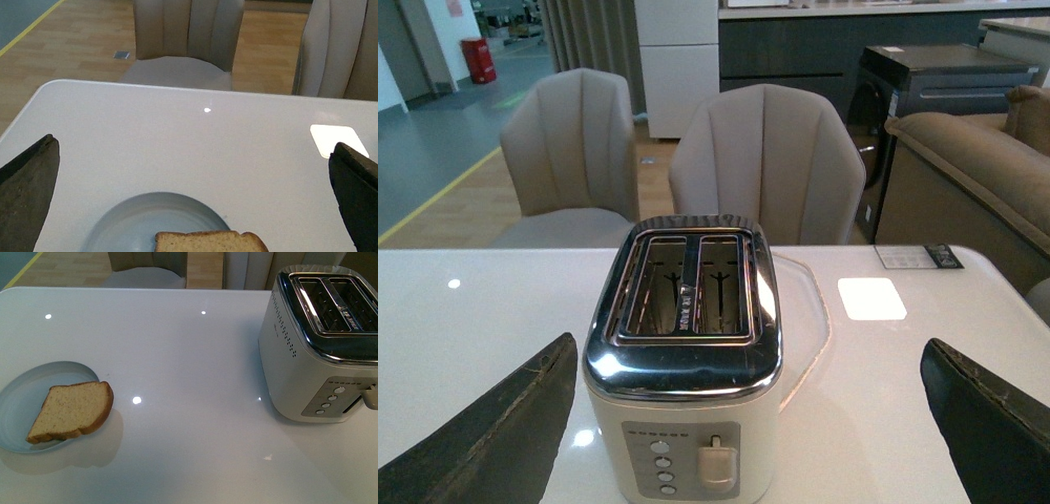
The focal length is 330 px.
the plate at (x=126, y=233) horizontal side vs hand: left
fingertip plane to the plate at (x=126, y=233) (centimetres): 20
